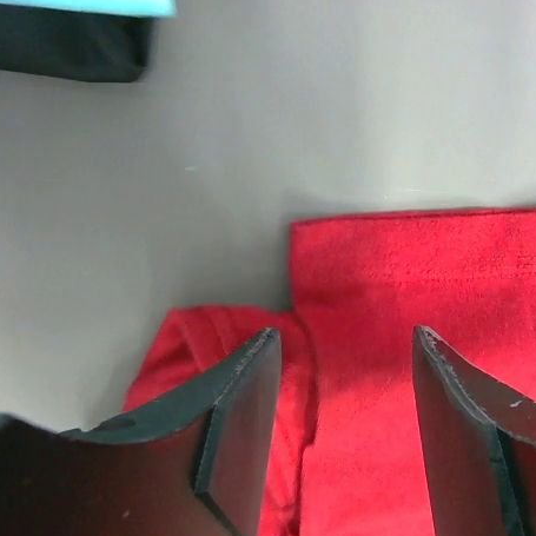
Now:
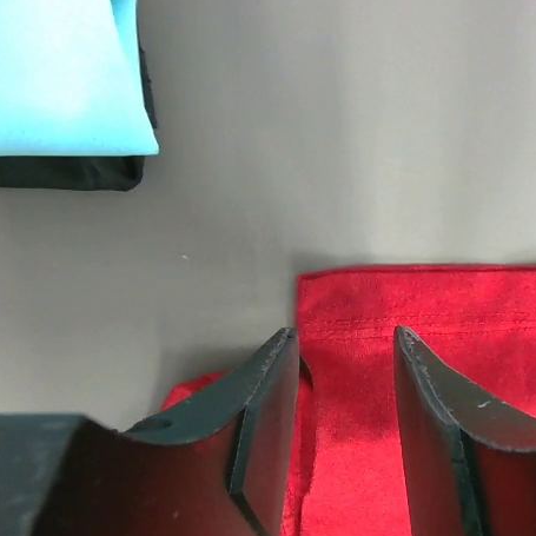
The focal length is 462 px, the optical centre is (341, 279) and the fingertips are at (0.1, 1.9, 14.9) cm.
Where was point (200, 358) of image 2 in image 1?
[197, 285]
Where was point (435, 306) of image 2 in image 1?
[433, 253]
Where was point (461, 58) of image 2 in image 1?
out of view
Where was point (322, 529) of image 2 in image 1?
[324, 477]
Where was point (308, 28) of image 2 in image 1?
out of view
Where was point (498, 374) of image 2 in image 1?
[504, 319]
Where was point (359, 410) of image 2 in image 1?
[362, 357]
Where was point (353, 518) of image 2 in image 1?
[357, 465]
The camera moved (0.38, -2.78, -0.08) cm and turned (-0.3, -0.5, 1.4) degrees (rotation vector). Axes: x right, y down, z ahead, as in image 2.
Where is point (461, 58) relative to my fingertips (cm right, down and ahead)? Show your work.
In image 1: out of view, so can't triangulate
Depth: about 15.1 cm
Right of the camera = (x - centre x) * depth / focal length = (461 - 341) * 15.1 / 462 = 3.9 cm
Down from the camera = (y - centre y) * depth / focal length = (58 - 279) * 15.1 / 462 = -7.2 cm
Offset = (right, down, depth) - fingertips = (3.9, -7.2, 15.1) - (0.1, 1.9, 14.9) = (3.8, -9.1, 0.2) cm
Between the fingers? no
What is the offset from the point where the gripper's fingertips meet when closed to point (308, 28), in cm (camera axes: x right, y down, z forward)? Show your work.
In image 1: out of view, so can't triangulate
Depth: about 13.5 cm
Right of the camera = (x - centre x) * depth / focal length = (308 - 341) * 13.5 / 462 = -1.0 cm
Down from the camera = (y - centre y) * depth / focal length = (28 - 279) * 13.5 / 462 = -7.3 cm
Offset = (right, down, depth) - fingertips = (-1.0, -7.3, 13.5) - (0.1, 1.9, 14.9) = (-1.1, -9.2, -1.4) cm
Between the fingers? no
